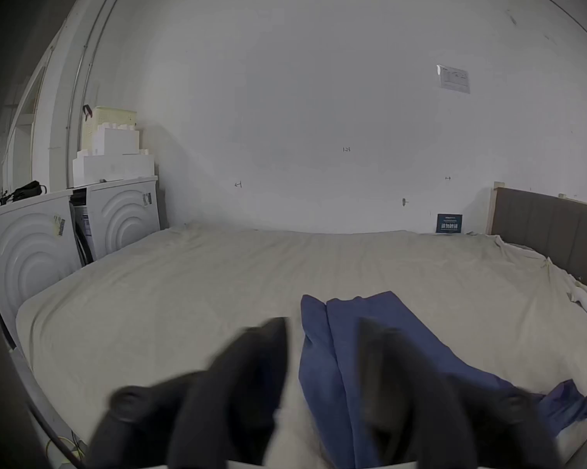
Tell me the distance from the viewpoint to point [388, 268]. Somewhere near 70 centimetres.
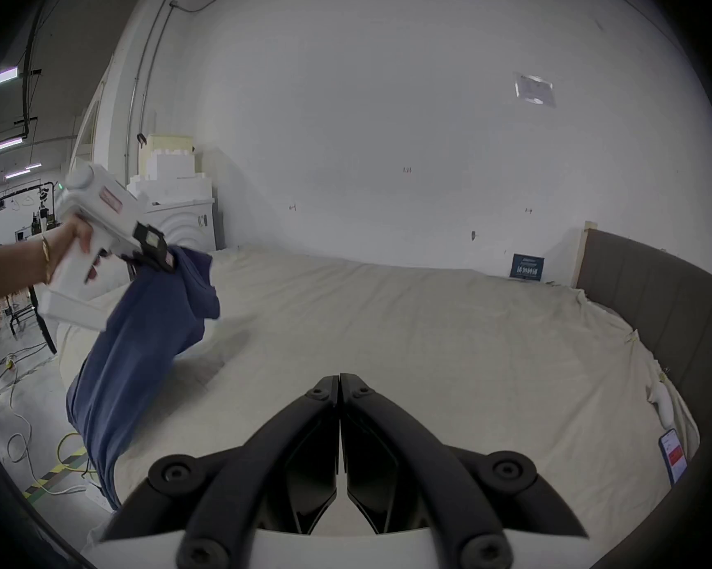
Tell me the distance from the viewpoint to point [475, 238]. Somewhere near 101 centimetres.
